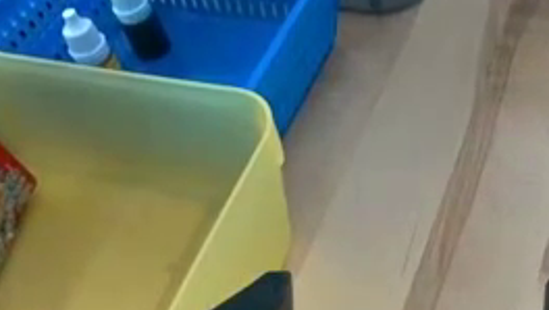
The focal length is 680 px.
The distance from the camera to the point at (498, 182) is 10.5 in.
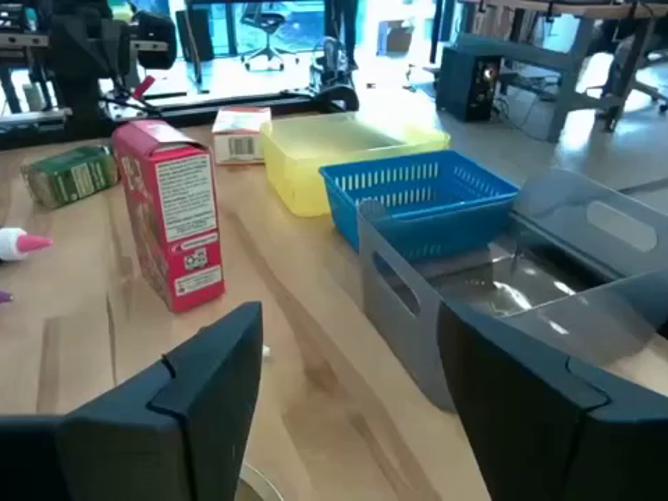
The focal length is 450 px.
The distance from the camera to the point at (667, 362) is 12.1 in.
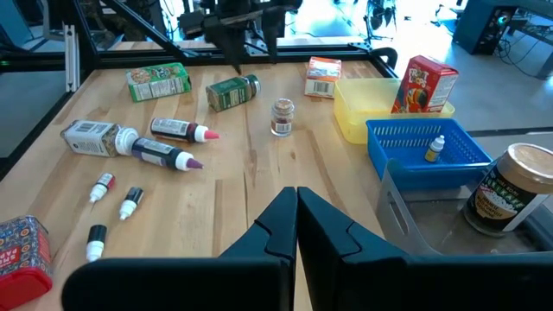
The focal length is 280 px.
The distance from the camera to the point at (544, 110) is 85.5 in.
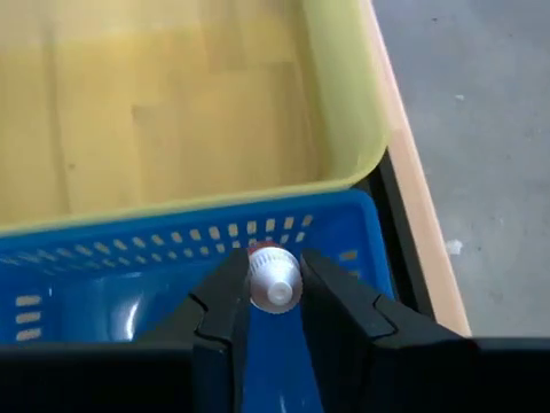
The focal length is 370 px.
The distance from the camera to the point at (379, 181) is 7.3 in.
